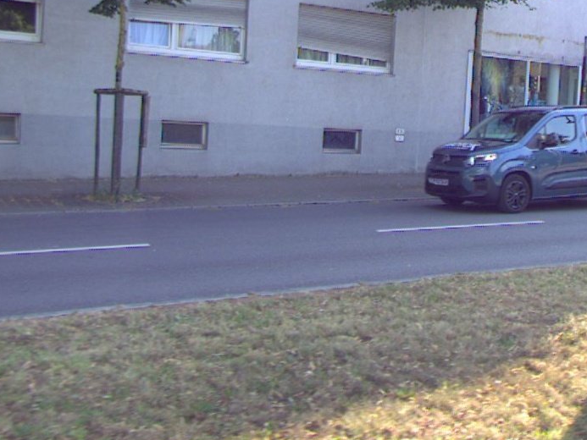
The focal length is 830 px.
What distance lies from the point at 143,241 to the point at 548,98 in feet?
49.1

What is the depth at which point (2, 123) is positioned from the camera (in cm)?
1575

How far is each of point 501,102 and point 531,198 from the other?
7912 mm

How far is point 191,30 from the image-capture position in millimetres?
17183

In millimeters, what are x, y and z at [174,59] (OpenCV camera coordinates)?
(-2371, -3088, 16745)

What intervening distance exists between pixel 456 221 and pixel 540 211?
2.24 metres

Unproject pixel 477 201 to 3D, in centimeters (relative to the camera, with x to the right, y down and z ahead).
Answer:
(320, -30, 1437)

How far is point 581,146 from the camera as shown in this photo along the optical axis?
14.3 metres

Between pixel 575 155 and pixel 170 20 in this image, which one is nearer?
pixel 575 155

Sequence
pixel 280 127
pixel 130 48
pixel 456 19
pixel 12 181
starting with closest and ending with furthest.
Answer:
pixel 12 181
pixel 130 48
pixel 280 127
pixel 456 19

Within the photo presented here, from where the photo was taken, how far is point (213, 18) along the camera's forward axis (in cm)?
1713

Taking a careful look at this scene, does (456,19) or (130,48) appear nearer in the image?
(130,48)

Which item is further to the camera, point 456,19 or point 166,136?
point 456,19

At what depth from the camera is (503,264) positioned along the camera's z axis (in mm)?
7518

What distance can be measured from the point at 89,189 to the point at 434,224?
6.16 metres

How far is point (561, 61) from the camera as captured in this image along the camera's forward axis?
22.3m

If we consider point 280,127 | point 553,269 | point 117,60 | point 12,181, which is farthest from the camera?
point 280,127

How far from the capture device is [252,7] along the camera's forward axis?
17261 mm

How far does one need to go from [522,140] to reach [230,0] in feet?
22.7

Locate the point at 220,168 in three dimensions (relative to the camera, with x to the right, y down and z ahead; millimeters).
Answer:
(-1482, -1043, 17514)

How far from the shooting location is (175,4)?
16.7 m

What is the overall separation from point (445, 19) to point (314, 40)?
3524 mm

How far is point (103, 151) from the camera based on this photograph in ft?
53.9
